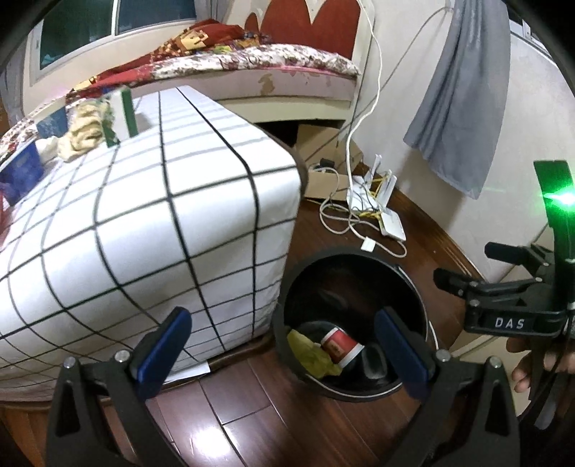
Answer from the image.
pixel (416, 166) to pixel (451, 352) depth separation	29 centimeters
measured distance pixel (437, 202) to pixel (182, 415)	104 centimeters
pixel (437, 202) camera distance	69 centimeters
pixel (182, 415) range from camera	33 centimeters
pixel (160, 262) range from camera	11 centimeters
true distance pixel (382, 330) to pixel (451, 352)	61 centimeters
foreground pick, pixel (264, 163) vs pixel (382, 330)	Pixel (382, 330)
